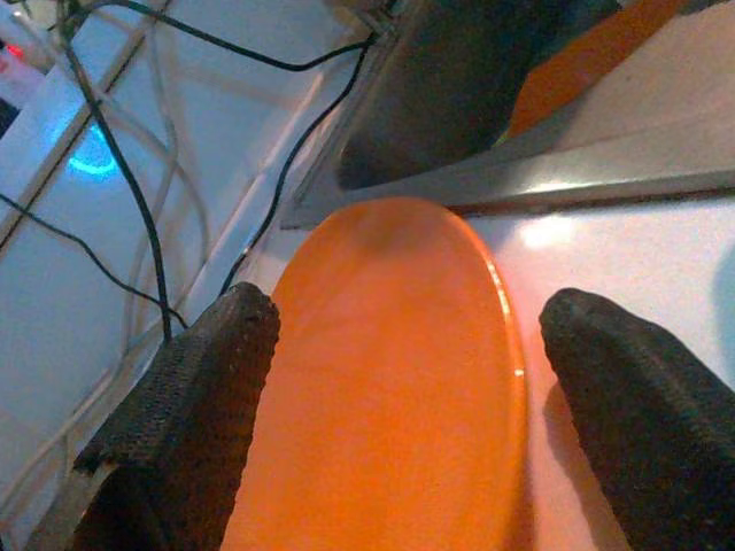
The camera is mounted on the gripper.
Prompt: Please tell me the depth of the plate @ (x=391, y=367) as seen from the camera. (Unit: mm) No need to be exact.
Response: about 173 mm

Prompt: How far does the camera sit from point (x=681, y=421)? (Unit: mm) No need to be exact.
Response: about 62 mm

Prompt: Is distance camera to point (x=397, y=46) smaller than 220 mm? Answer yes or no.
Response: no

Prompt: Give me the range from the camera to point (x=69, y=208). (Unit: mm) No need to be exact.
Response: about 419 mm

Prompt: Work out how far point (x=195, y=194) is from the camera's viewpoint. (Unit: mm) No need to be exact.
Response: about 473 mm

Prompt: Point (x=593, y=515) further away than point (x=71, y=374)? Answer yes or no.
Response: no

